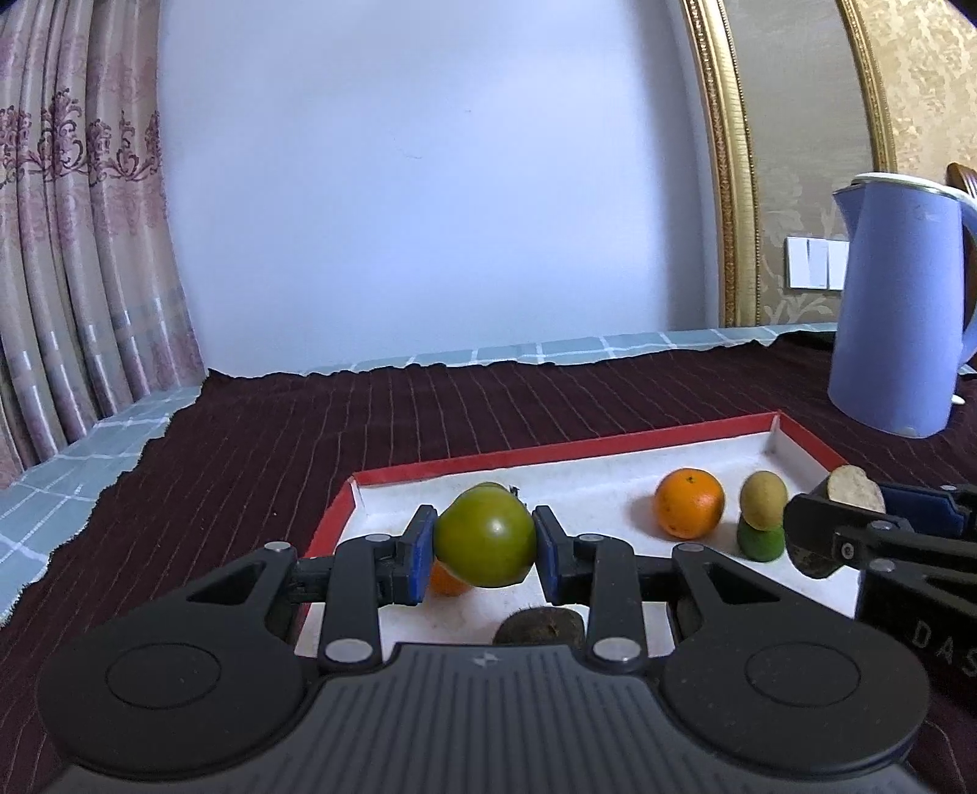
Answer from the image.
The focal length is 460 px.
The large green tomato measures 1.3 inches across.
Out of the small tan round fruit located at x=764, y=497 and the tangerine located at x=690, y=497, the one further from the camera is the tangerine.
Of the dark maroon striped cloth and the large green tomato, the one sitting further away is the dark maroon striped cloth.
